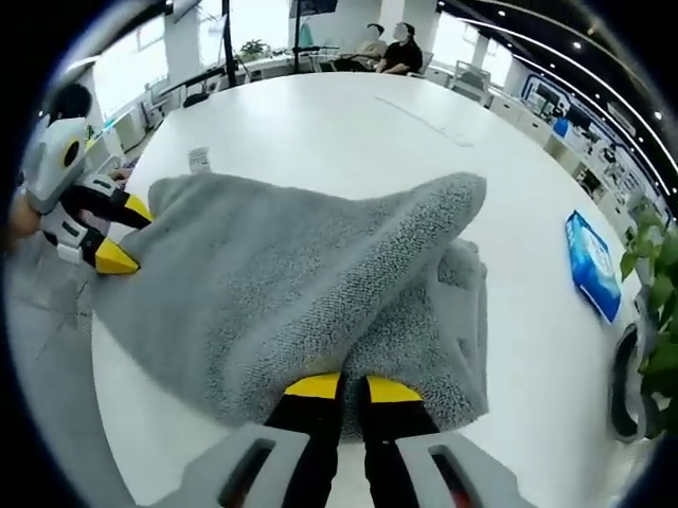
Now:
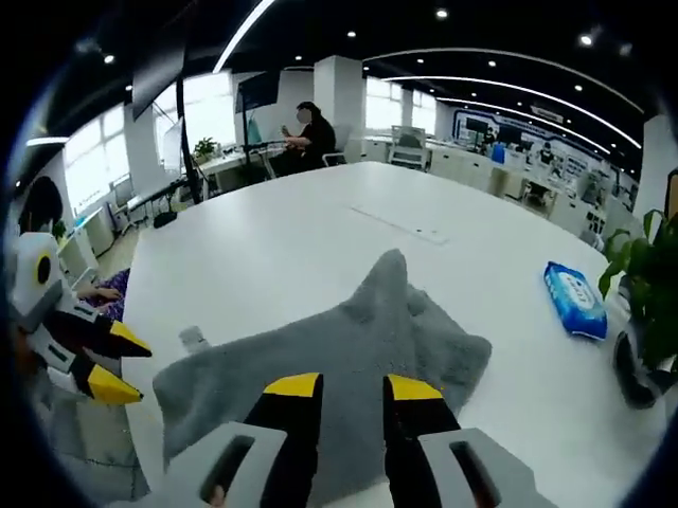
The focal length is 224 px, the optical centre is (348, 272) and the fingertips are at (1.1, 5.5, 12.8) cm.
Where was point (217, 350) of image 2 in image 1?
[214, 177]
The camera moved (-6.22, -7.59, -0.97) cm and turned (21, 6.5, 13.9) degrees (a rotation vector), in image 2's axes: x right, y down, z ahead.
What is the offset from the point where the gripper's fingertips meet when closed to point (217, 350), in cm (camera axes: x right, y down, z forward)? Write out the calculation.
Same point in image 1: (214, 177)
Lens distortion: too large to triangulate
Estimated depth: about 20.7 cm
Right of the camera: about -14.5 cm
Down from the camera: about 8.7 cm
Offset = (right, down, depth) - fingertips = (-14.5, 8.7, 20.7) - (1.1, 5.5, 12.8) = (-15.6, 3.2, 7.9) cm
Between the fingers? no
